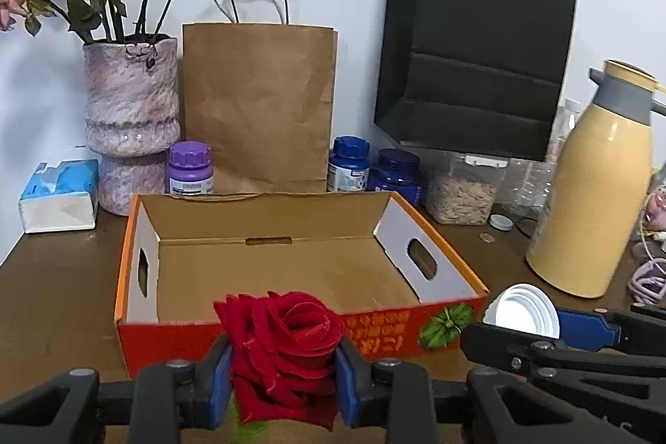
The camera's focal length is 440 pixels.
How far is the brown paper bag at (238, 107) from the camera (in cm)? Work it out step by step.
Real size ≈ 20.3 cm
Edge pixels: (184, 107), (331, 109)
Size in the image = √((331 - 184)² + (109 - 107)²) = 147 px
Depth = focal length · real size / size in the image = 440 · 20.3 / 147 = 60.8 cm
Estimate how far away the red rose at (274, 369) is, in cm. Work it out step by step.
Real size ≈ 4.0 cm
Edge pixels: (271, 418), (280, 295)
Size in the image = √((280 - 271)² + (418 - 295)²) = 123 px
Depth = focal length · real size / size in the image = 440 · 4.0 / 123 = 14.3 cm
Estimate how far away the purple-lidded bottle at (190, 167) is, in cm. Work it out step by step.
Real size ≈ 5.9 cm
Edge pixels: (167, 167), (212, 167)
Size in the image = 212 - 167 = 45 px
Depth = focal length · real size / size in the image = 440 · 5.9 / 45 = 57.7 cm
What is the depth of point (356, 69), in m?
0.63
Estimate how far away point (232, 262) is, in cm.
51.2
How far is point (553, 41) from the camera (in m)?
0.50
